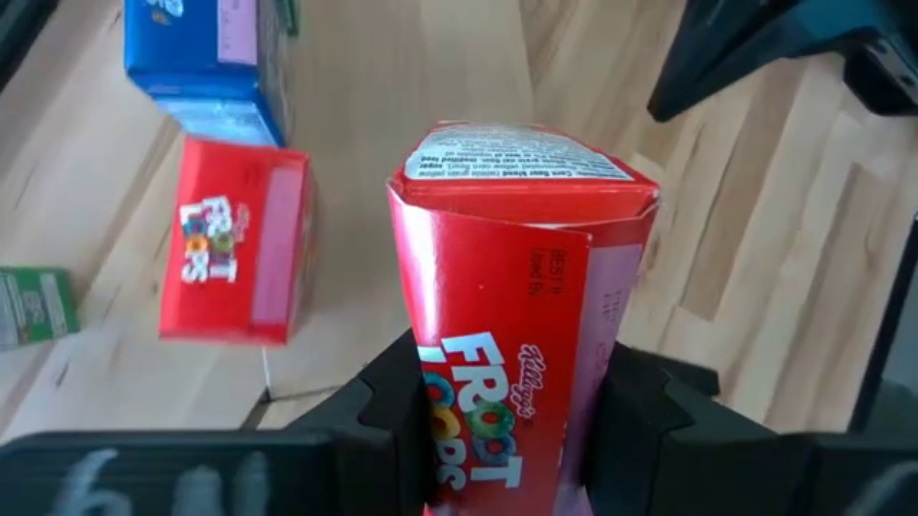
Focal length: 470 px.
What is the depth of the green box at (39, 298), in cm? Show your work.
Real size ≈ 4.2 cm
Edge pixels: (39, 268), (39, 340)
Size in the image = 340 − 268 = 72 px
Distance from the camera = focal length × real size ÷ size in the image = 470 × 4.2 ÷ 72 = 27.4 cm
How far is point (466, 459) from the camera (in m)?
0.075
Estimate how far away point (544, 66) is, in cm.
37.3
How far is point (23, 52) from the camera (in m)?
0.285
